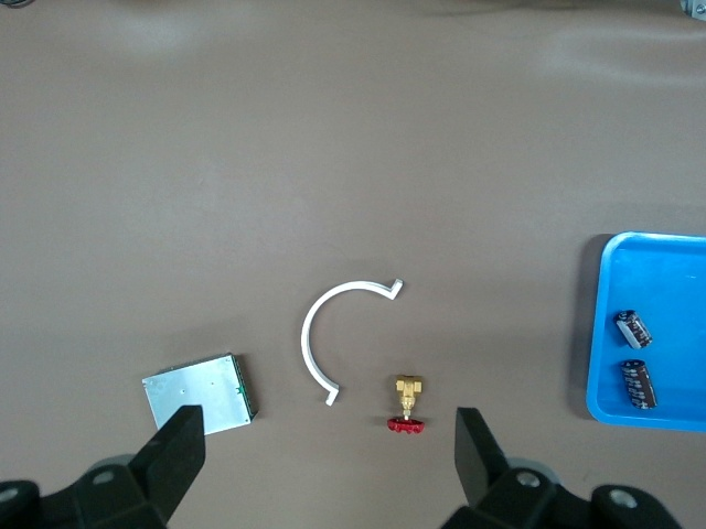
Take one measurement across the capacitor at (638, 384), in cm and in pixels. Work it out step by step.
Physical size ≈ 6.7 cm
Endpoints: (630, 360), (646, 408)
Size in the image = √((646 - 630)² + (408 - 360)²) = 51 px
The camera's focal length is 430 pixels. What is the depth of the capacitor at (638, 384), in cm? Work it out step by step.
Depth = focal length × physical size / size in the image = 430 × 6.7 / 51 = 56.5 cm
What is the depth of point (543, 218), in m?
0.594
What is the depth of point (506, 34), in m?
0.581
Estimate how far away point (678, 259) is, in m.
0.590
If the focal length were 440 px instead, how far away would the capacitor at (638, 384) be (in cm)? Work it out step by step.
Depth = focal length × physical size / size in the image = 440 × 6.7 / 51 = 57.8 cm
